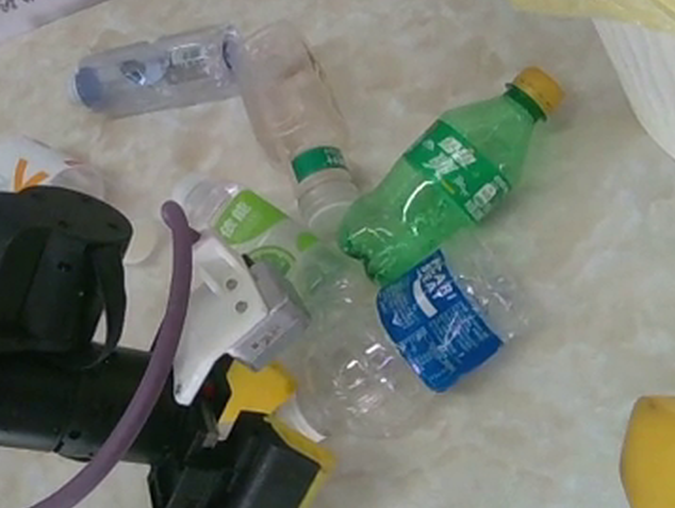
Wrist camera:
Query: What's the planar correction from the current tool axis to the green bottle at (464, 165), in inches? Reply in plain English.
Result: Move the gripper 4.7 in to the right and 4.7 in down.
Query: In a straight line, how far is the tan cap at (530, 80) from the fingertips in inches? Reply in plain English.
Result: approx 15.4 in
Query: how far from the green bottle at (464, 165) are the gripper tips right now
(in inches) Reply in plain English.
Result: Something like 14.0 in.
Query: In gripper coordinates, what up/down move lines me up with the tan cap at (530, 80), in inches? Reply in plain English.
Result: The gripper's vertical error to the tan cap at (530, 80), expressed in its own frame, is 3.2 in down.
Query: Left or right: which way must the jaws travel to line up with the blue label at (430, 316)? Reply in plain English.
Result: Hmm, right.
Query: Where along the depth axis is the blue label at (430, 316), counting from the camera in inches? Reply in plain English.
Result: Depth: 15.6 in.
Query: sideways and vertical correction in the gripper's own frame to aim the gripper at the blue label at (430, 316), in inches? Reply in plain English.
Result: To center the blue label at (430, 316) on the tool axis, the gripper moves 3.7 in to the right and 7.0 in down.
